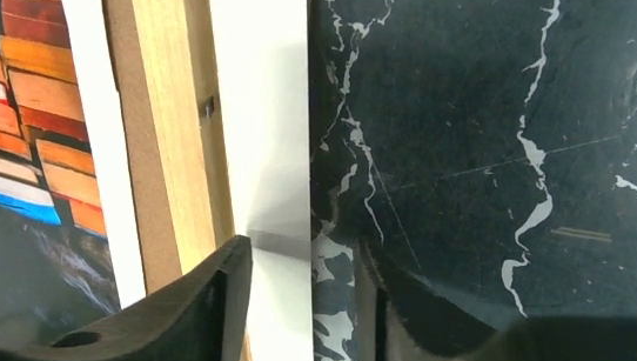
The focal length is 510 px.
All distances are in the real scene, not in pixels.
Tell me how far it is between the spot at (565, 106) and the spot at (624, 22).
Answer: Close to 20 mm.
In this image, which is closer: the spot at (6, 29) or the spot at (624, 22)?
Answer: It's the spot at (624, 22).
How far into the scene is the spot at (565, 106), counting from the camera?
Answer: Around 110 mm.
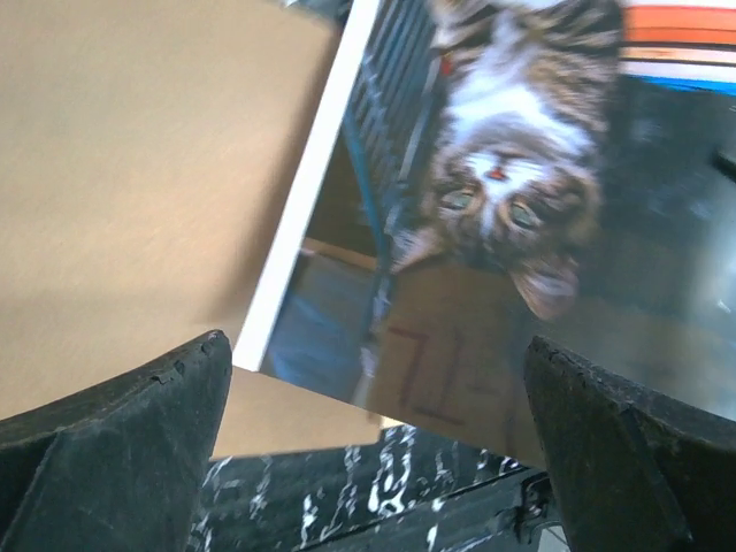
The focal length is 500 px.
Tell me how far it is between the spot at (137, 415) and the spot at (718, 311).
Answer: Close to 257 mm.
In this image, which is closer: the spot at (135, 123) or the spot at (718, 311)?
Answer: It's the spot at (718, 311).
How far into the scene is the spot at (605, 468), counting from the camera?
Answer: Around 95 mm.
